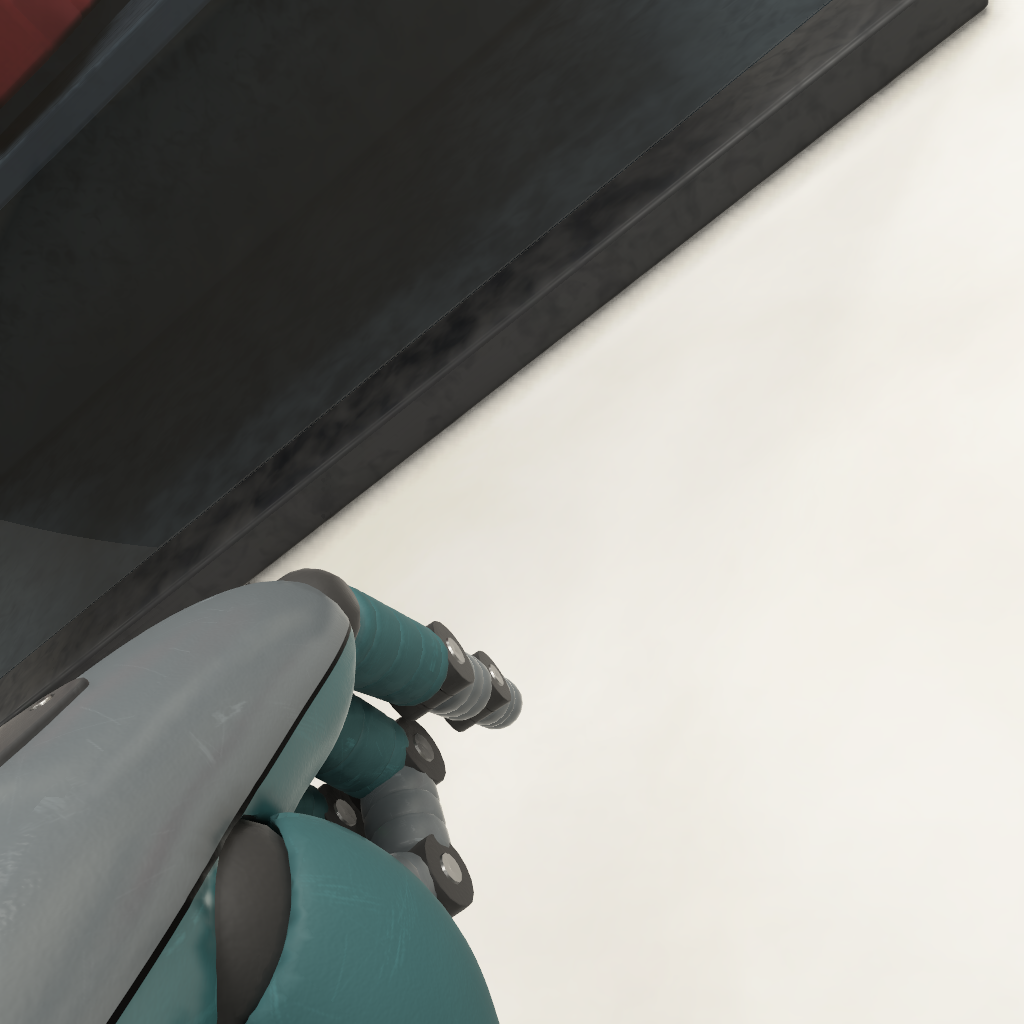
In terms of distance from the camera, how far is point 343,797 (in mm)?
182

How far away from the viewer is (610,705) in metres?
0.60

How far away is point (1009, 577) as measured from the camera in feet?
1.59

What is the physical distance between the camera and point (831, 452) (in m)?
0.61

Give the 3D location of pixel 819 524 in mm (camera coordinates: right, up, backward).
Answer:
(209, -9, -579)

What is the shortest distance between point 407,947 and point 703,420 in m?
0.64

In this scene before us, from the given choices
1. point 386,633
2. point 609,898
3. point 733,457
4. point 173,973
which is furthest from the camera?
point 733,457

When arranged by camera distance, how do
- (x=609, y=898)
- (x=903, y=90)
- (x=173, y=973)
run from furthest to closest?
1. (x=903, y=90)
2. (x=609, y=898)
3. (x=173, y=973)

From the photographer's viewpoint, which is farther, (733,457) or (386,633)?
(733,457)

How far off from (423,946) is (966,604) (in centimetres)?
47.9

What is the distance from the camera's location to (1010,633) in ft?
1.53

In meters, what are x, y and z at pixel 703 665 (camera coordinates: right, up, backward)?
(0.128, -0.103, -0.571)

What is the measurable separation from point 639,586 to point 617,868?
20.4 centimetres

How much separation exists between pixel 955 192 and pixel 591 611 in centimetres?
44.3

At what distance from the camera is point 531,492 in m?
0.78

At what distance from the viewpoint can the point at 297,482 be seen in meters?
0.93

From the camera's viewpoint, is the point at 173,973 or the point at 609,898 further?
the point at 609,898

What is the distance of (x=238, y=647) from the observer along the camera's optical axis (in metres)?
0.11

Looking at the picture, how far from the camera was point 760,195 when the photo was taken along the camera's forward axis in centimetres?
83.2

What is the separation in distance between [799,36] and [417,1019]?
0.96 m

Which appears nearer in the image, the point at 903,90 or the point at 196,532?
the point at 903,90

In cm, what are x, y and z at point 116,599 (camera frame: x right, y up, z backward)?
(-48.2, -10.7, -103.7)

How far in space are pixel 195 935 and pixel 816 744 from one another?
0.47m
